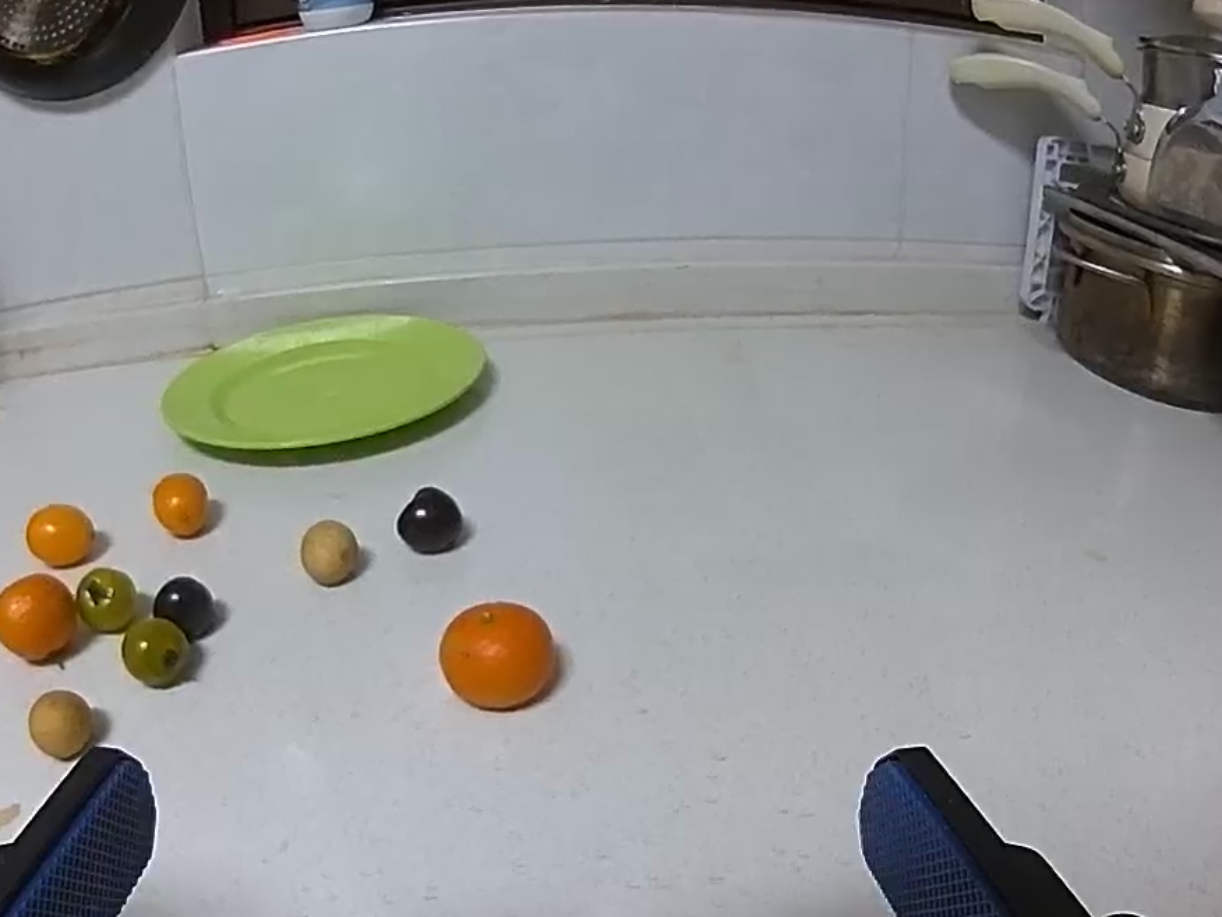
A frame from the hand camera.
> Horizontally speaking, is the big round orange near (498,655) between the green fruit near (158,648) and the left edge of the image?
Options: yes | no
no
> From which side of the photo should a sideways-moving cover start so that the big round orange near (498,655) stays visible longer than the green fruit near (158,648), right or left?
Options: right | left
left
> Gust hitting the green plate near (313,384) on its outward-facing side: would it move right or left in the photo?
Options: right | left
right
